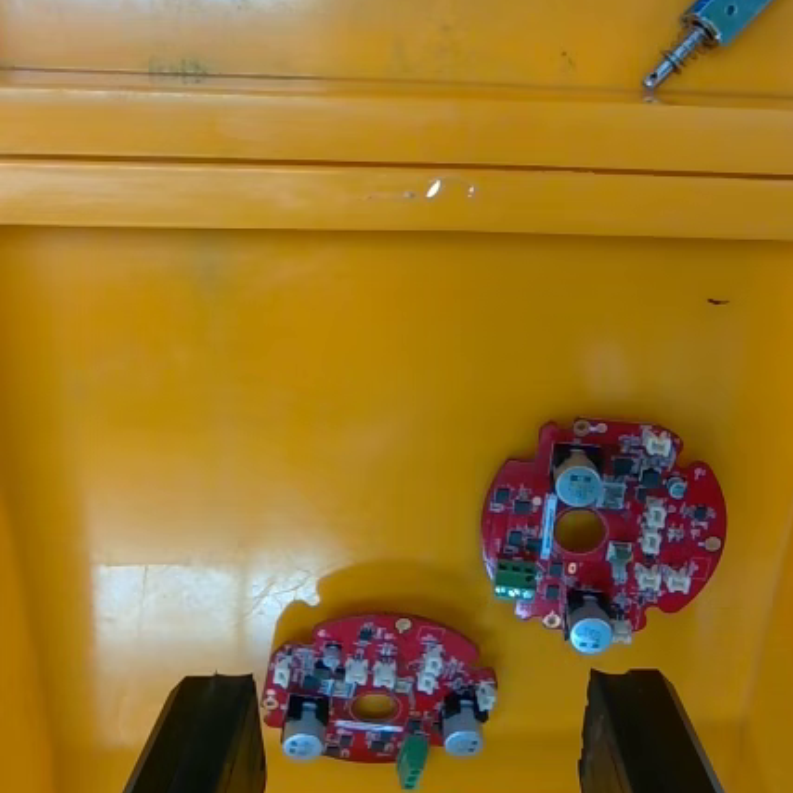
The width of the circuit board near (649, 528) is 9 centimetres.
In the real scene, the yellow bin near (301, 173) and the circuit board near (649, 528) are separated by 19 centimetres, point to point.
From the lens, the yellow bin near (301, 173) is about 17 centimetres away.
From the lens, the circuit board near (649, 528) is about 27 centimetres away.
